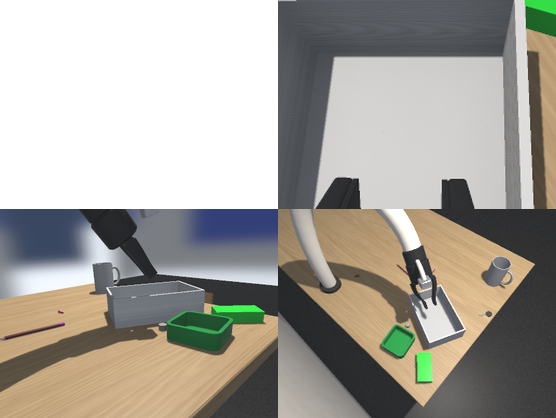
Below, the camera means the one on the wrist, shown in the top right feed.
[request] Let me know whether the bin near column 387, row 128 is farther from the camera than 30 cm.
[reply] No
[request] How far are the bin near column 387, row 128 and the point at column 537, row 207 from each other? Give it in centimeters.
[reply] Approx. 10.7 cm
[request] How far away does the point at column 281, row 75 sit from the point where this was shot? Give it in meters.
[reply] Approx. 0.211 m
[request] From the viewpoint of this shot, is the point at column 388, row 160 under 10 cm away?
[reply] No
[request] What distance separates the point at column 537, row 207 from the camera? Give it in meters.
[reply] Approx. 0.209 m
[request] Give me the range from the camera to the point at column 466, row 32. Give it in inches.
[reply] Approx. 8.6 in
